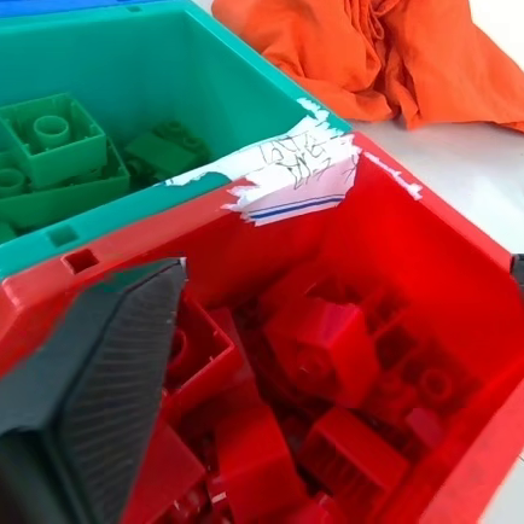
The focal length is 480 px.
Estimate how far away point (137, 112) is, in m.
0.244
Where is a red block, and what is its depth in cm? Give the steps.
Position in the image: (318, 337)
Edge pixels: (301, 297), (352, 405)
Size in pixels = √((352 − 301)² + (405 − 297)²) = 119 px
True size ≈ 4.4 cm
Distance from the camera = focal length × true size ÷ size in pixels = 480 × 4.4 ÷ 119 = 17.7 cm
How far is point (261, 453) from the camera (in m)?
0.146
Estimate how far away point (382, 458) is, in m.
0.161
